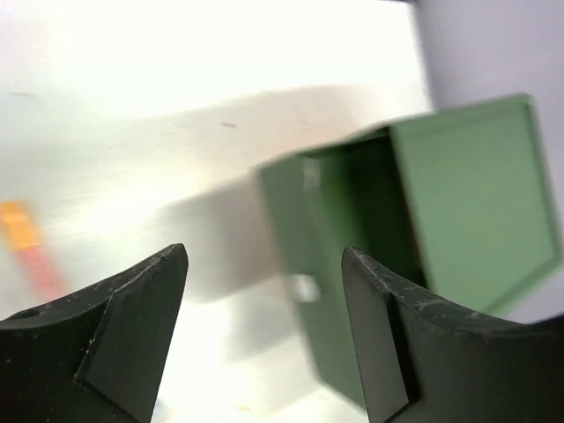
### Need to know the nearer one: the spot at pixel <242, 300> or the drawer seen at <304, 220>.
The drawer seen at <304, 220>.

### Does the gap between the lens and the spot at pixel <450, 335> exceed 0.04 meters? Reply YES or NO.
YES.

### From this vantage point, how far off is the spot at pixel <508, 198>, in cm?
31.7 centimeters.

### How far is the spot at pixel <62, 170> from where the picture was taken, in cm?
33.6 centimeters.

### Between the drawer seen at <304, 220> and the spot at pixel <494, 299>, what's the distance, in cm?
20.3 centimeters.

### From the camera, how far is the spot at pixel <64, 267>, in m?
0.333 meters.

